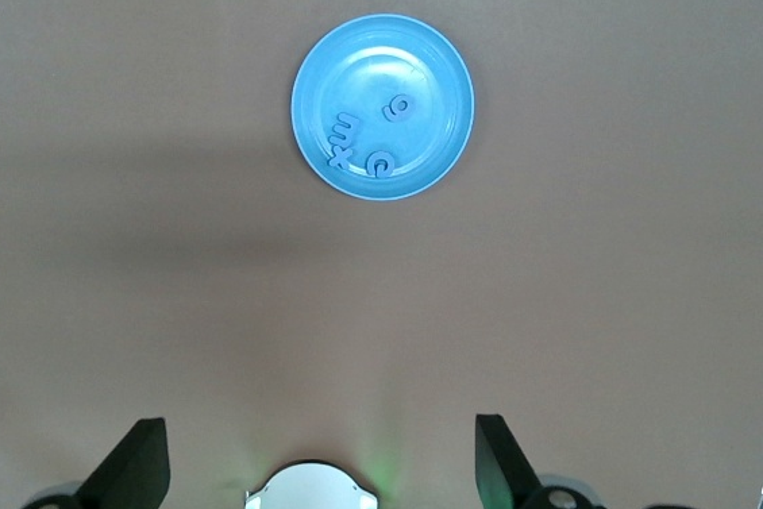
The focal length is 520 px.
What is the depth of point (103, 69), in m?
0.56
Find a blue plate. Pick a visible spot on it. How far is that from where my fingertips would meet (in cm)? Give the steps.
Where the fingertips would meet: at (321, 424), depth ~ 16.4 cm
Blue plate: at (440, 77), depth ~ 56.3 cm
Forward = object depth - fingertip depth = 56.3 - 16.4 = 39.9 cm
Right of the fingertips ~ 10.3 cm
Down from the fingertips ~ -22.9 cm
Straight-line distance = sqrt(forward**2 + right**2 + down**2) = sqrt(39.9**2 + 10.3**2 + (-22.9)**2) = 47.1 cm
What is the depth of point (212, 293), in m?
0.65
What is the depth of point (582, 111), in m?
0.59
